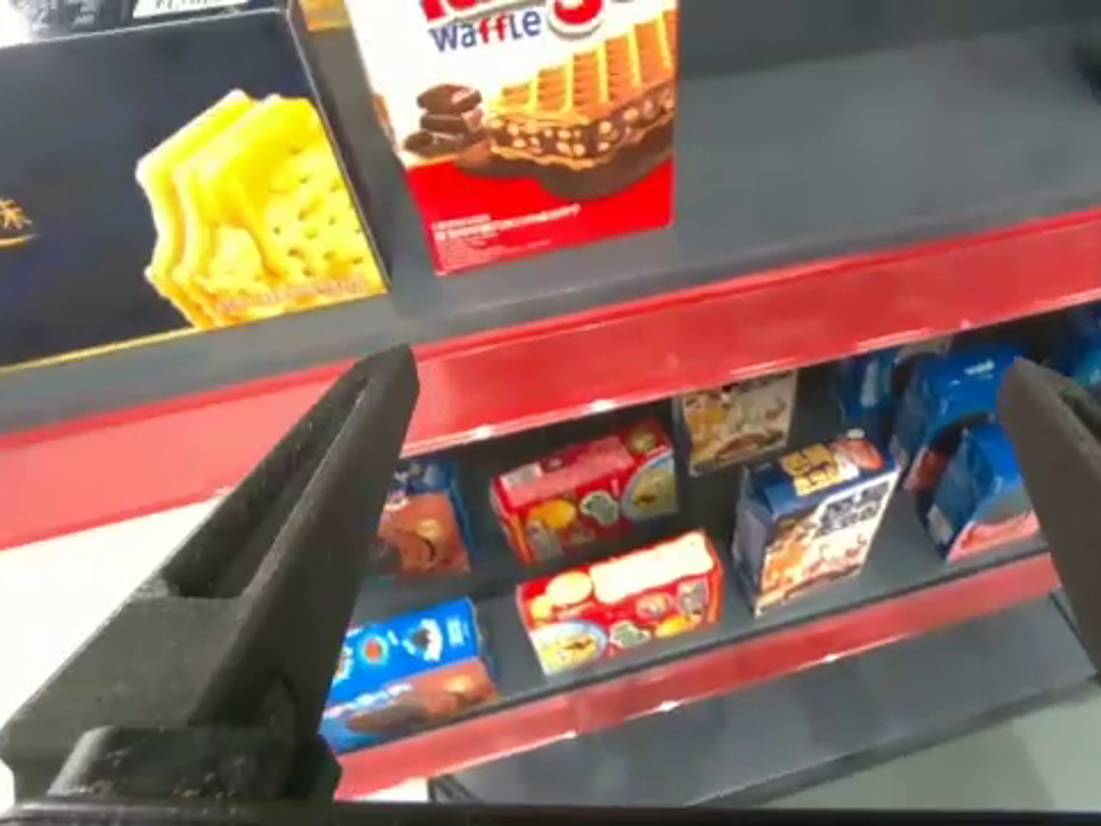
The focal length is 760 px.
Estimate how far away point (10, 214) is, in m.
0.22
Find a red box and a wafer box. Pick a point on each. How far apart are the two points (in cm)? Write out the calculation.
Red box: at (567, 501), depth ≈ 60.1 cm
Wafer box: at (526, 83), depth ≈ 24.2 cm
Difference in the image plane ≈ 17.2 cm
Depth difference = 60.1 - 24.2 = 35.9 cm
Straight-line distance = √(difference in the image plane² + depth difference²) = √(17.2² + 35.9²) = 39.8 cm
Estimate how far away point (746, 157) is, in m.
0.34
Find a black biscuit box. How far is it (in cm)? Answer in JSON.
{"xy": [134, 186], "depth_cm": 22.7}
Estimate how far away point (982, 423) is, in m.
0.63
